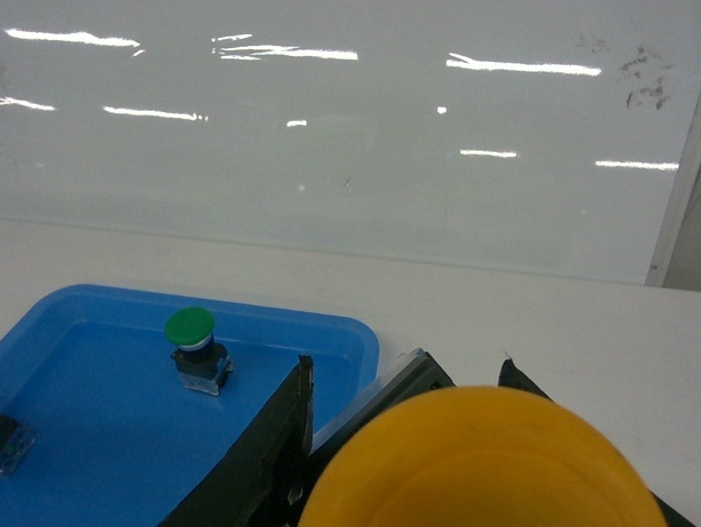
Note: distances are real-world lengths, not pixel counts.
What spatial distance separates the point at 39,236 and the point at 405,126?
46.6 cm

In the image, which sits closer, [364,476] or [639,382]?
[364,476]

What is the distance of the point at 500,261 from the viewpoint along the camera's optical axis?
1.791ft

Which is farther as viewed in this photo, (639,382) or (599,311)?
(599,311)

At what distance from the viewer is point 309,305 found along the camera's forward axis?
0.483m

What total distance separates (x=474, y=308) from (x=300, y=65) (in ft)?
1.043

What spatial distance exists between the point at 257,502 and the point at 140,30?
573 mm

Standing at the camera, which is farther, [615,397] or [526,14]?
[526,14]

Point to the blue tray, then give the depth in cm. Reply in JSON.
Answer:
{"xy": [333, 336], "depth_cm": 42.2}

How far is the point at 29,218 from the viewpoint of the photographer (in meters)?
0.618

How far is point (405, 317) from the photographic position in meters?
0.471

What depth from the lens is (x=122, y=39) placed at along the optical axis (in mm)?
518

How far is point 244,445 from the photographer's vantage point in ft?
0.241

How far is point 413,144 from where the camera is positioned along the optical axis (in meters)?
0.514

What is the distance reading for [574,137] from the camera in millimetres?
493

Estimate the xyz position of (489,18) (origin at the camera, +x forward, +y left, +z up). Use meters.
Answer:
(0.463, -0.138, 0.244)

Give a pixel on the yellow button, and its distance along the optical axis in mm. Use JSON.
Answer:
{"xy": [481, 465], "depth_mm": 61}

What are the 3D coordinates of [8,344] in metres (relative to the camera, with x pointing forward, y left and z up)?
(0.406, 0.296, -0.071)

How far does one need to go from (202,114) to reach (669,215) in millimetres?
537
